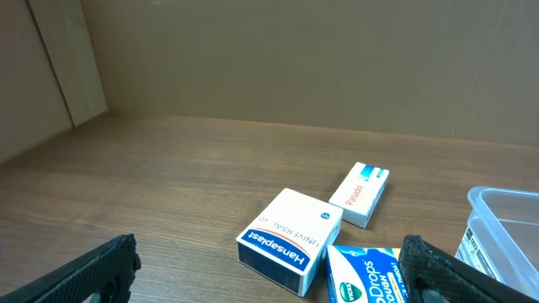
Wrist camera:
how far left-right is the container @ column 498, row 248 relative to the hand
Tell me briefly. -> Roughly 6 inches to the right for the container @ column 498, row 248.
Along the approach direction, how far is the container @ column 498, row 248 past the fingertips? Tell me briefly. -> 3 inches along the approach axis.
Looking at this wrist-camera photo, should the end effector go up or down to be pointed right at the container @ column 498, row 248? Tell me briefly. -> Down.
